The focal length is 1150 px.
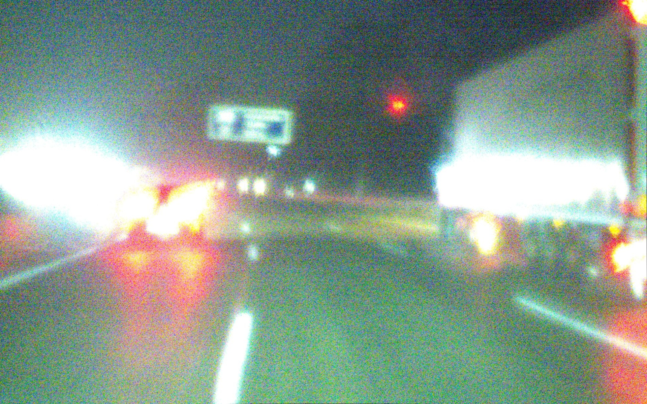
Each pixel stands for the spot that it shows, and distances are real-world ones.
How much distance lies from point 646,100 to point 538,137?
6617 millimetres

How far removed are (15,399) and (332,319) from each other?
5.44 m

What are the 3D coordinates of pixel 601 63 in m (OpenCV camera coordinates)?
(4.05, -1.94, 16.69)

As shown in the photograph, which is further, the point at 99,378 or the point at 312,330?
the point at 312,330

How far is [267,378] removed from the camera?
30.5 ft

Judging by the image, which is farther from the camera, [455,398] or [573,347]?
[573,347]

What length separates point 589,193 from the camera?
17.4m

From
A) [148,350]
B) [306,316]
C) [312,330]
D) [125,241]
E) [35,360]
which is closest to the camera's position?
[35,360]

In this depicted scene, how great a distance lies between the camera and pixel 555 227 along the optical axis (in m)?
19.4

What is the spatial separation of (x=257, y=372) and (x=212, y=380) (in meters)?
1.01

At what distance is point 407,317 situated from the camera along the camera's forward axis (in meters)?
13.7

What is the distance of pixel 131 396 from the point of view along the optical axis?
8.59 m

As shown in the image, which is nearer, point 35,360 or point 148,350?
point 35,360

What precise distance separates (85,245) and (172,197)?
239 cm

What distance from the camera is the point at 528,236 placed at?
24.6 metres

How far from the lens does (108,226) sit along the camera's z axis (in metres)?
27.7

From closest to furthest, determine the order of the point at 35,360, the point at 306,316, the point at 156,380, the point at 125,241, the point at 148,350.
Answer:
the point at 156,380 < the point at 35,360 < the point at 148,350 < the point at 306,316 < the point at 125,241

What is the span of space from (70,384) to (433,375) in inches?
116

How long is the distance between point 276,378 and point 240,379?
291 millimetres

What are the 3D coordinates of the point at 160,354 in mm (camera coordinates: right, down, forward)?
(-1480, 1428, 10594)

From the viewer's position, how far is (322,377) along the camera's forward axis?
9408 mm

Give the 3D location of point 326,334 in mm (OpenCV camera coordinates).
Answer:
(50, 1417, 12025)

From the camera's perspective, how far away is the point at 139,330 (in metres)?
12.6
